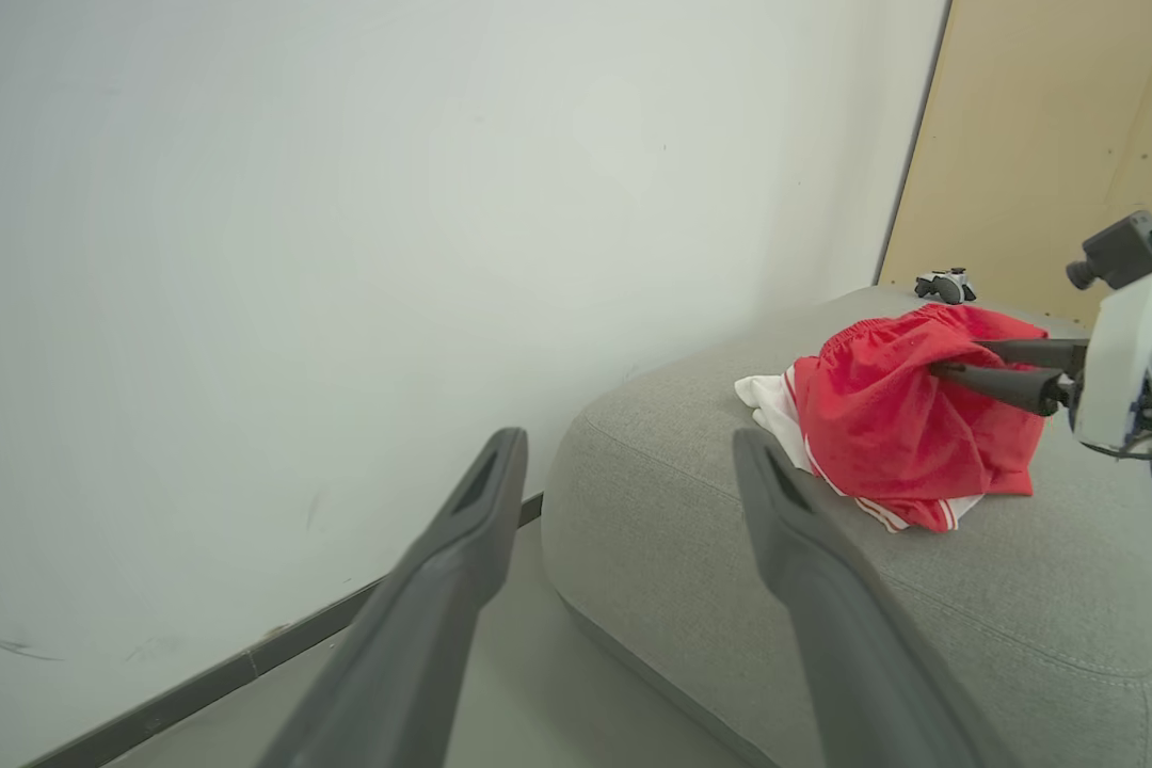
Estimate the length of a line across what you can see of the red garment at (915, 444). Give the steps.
Physical size: about 16.6 cm
Edges: (913, 524), (921, 308)
Size in pixels = sqrt((921 - 913)^2 + (524 - 308)^2) = 216 px
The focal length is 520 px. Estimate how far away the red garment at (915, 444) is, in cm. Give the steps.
Distance = focal length * physical size / size in pixels = 520 * 16.6 / 216 = 40.0 cm
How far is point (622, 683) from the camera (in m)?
0.649
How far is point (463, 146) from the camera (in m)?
0.612
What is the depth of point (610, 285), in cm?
89.1
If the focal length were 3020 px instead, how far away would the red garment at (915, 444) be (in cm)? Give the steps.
Distance = focal length * physical size / size in pixels = 3020 * 16.6 / 216 = 232.1 cm
